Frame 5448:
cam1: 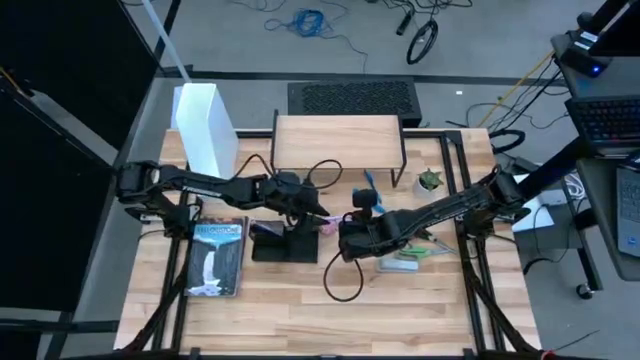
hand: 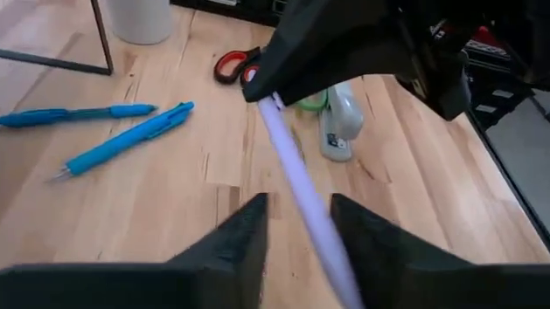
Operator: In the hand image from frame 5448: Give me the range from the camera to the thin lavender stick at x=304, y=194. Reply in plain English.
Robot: Along the camera's viewing axis, the thin lavender stick at x=304, y=194 is 3.9 inches out.
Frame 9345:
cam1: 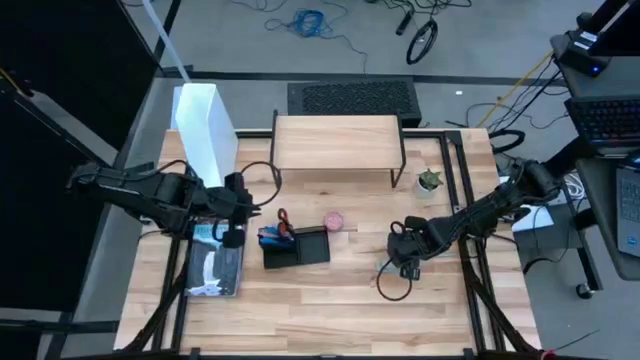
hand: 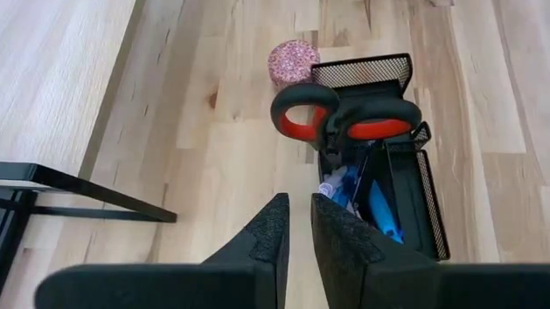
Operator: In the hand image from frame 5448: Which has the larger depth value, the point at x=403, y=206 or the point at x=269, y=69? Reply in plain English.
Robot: Depth comparison of the point at x=403, y=206 and the point at x=269, y=69: the farther is the point at x=403, y=206.
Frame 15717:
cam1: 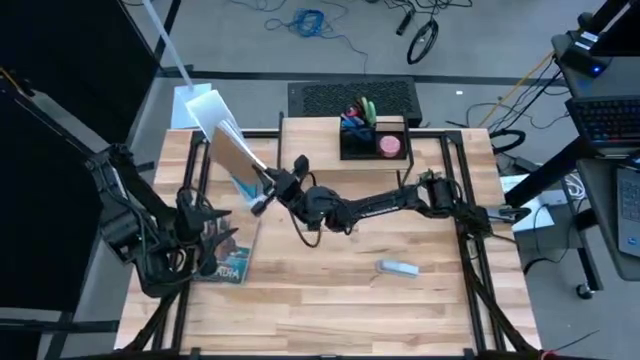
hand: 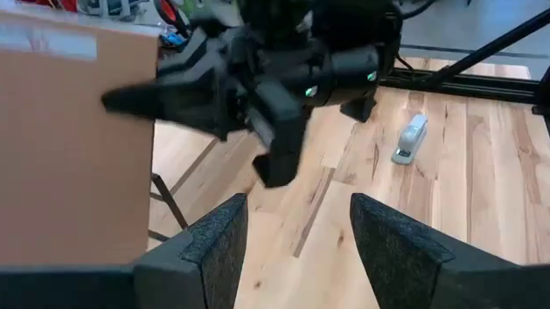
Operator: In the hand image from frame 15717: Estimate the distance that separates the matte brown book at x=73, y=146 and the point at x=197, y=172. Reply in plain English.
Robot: The distance of the matte brown book at x=73, y=146 from the point at x=197, y=172 is about 15.9 inches.
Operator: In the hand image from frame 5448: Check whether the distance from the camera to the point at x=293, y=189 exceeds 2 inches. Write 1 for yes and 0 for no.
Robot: 1
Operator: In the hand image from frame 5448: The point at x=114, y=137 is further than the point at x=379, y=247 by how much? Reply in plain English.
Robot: From the camera, the point at x=114, y=137 is more distant than the point at x=379, y=247 by 7.8 inches.
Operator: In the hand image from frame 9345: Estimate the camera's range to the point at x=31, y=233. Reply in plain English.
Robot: The point at x=31, y=233 lies at roughly 13.8 inches from the camera.
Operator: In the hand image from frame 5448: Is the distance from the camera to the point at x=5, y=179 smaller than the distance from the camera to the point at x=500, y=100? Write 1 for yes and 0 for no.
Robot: 1
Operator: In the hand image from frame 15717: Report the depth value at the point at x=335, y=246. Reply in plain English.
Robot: By my estimate, the point at x=335, y=246 is 17.0 inches from the camera.
